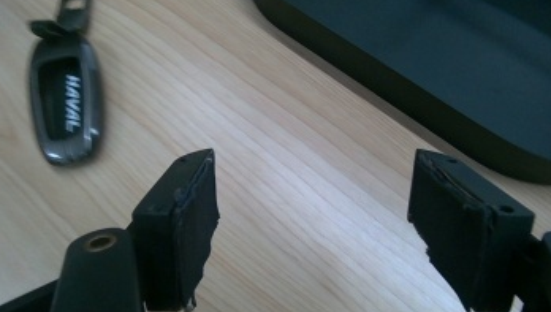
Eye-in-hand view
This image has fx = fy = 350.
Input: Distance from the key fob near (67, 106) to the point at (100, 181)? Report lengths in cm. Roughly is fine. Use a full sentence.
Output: Measured point to point, the point at (100, 181) and the key fob near (67, 106) are 5 centimeters apart.
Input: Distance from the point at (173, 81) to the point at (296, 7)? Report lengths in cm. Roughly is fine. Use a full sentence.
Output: Measured point to point, the point at (296, 7) and the point at (173, 81) are 9 centimeters apart.
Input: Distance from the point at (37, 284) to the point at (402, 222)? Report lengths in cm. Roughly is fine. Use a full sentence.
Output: Measured point to point, the point at (402, 222) and the point at (37, 284) are 19 centimeters apart.
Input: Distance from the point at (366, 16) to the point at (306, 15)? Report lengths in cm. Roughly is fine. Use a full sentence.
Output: Measured point to point, the point at (306, 15) and the point at (366, 16) are 6 centimeters apart.
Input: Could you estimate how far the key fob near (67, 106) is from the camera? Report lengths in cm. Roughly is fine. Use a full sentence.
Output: From the lens, the key fob near (67, 106) is about 20 centimeters away.
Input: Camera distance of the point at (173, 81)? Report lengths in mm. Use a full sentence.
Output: From the lens, the point at (173, 81) is about 223 millimeters away.
